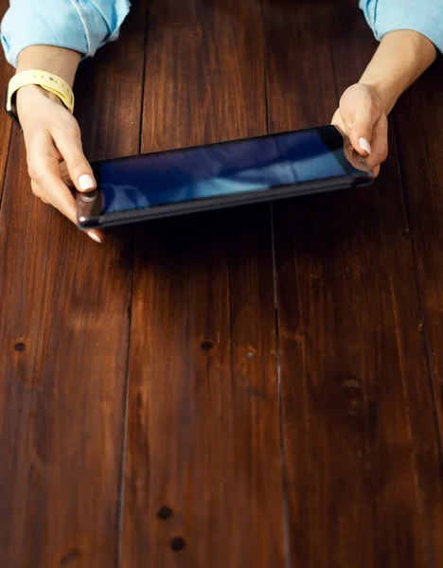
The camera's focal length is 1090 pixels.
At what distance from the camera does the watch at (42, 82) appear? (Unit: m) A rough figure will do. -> 1.03 meters
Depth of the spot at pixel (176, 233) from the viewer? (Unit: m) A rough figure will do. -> 1.01 meters
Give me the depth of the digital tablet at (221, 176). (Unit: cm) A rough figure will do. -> 93 centimeters
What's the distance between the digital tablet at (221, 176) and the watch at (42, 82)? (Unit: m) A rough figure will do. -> 0.22 meters
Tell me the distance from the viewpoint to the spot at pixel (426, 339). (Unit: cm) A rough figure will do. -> 95 centimeters
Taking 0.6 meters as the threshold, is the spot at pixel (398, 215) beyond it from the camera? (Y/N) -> Y
